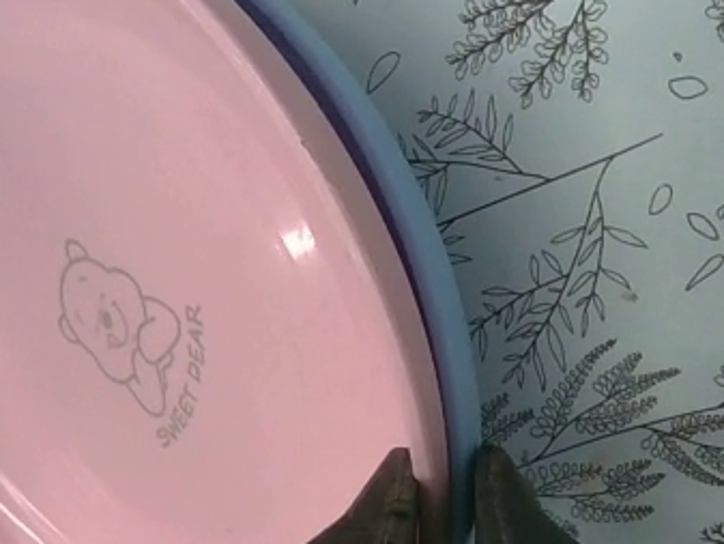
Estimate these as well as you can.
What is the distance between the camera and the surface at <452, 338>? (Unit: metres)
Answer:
Roughly 0.128 m.
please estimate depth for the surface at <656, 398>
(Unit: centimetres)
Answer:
Maybe 15.9 cm.
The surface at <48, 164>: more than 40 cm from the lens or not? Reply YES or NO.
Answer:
NO
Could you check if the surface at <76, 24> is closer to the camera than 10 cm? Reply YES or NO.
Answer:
NO
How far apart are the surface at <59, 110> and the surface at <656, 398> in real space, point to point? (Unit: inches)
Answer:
Best guess: 5.3 in.
